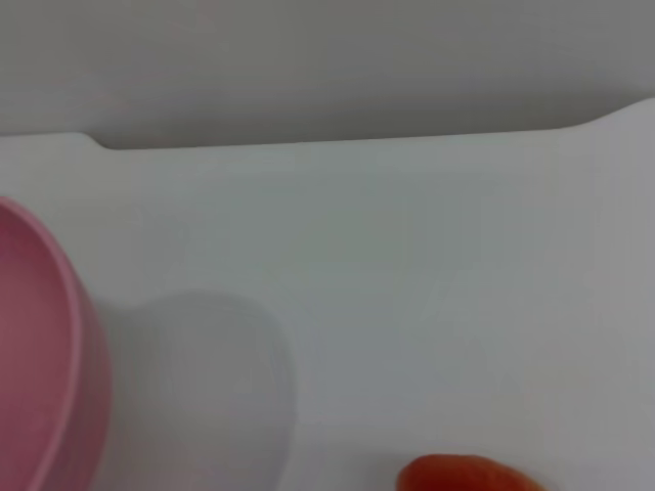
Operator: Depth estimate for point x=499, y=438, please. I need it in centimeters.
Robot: 27.1
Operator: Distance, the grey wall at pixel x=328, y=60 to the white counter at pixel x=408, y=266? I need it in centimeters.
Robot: 14.0
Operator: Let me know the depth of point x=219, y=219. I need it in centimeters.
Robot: 38.3
